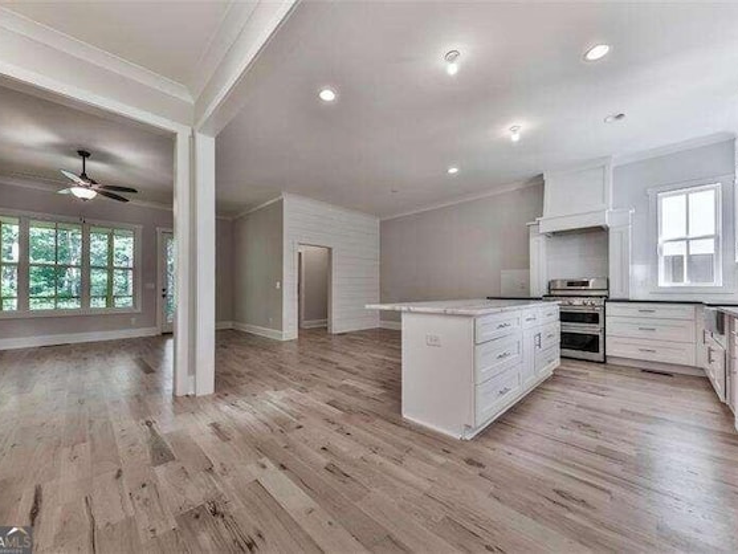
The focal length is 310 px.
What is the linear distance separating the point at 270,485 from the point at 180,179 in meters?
2.79

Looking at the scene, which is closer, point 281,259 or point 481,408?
point 481,408

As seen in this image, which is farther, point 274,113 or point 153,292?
point 153,292

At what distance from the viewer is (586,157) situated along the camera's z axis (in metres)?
4.23

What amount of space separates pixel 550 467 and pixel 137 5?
3.83 meters

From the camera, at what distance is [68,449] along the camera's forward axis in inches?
79.3

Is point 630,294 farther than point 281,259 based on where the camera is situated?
No

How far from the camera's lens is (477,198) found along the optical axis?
6.05 metres

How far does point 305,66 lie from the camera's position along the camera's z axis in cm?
246

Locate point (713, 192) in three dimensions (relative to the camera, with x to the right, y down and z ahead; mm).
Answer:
(4278, -1047, 3767)

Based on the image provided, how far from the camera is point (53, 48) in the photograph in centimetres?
229

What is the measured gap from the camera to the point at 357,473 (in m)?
1.72

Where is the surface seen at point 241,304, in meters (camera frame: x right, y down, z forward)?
(-2.99, 0.63, 7.32)

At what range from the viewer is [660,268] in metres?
4.09

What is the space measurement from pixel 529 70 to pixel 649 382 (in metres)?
3.40

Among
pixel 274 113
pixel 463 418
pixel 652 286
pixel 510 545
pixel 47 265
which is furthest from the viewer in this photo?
pixel 47 265

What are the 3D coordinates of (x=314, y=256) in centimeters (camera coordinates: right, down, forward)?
(-151, -58, 864)

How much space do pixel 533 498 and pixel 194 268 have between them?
3156 mm

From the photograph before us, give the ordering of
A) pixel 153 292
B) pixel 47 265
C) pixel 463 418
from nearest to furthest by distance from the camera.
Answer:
pixel 463 418 < pixel 47 265 < pixel 153 292

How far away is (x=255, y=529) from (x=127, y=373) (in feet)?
11.3

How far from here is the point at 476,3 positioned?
1.92m

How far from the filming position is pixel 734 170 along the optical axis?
11.8 ft

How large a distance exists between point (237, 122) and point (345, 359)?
3.21 meters
